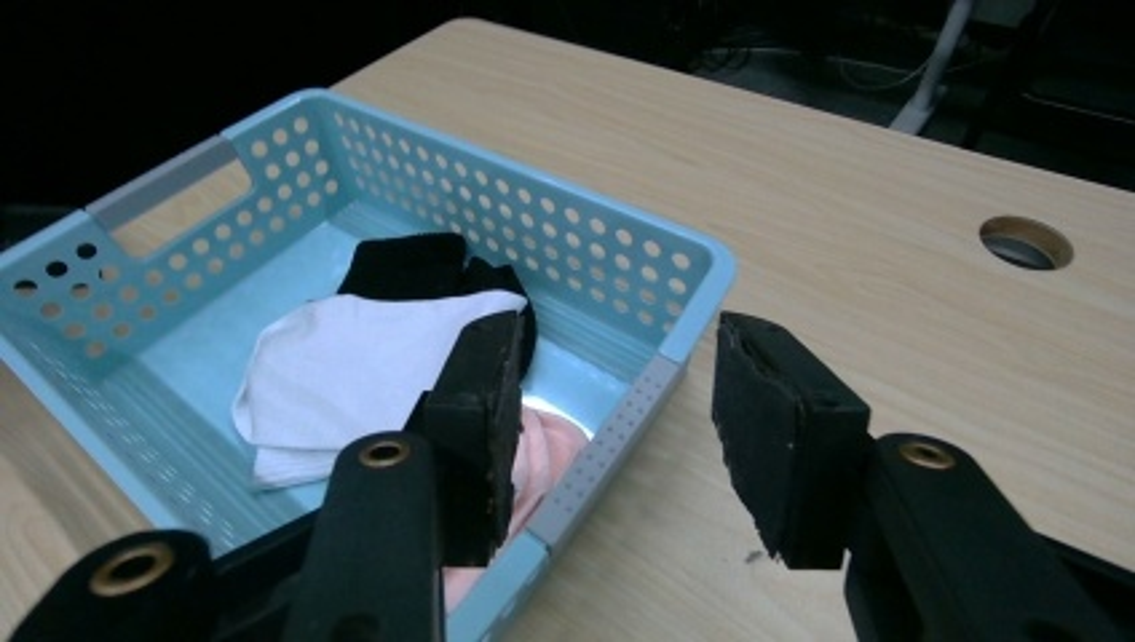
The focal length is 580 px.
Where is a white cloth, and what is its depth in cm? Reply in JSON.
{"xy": [349, 357], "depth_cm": 28.2}
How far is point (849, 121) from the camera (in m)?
0.441
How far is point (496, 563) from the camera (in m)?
0.167
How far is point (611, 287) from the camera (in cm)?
30.0
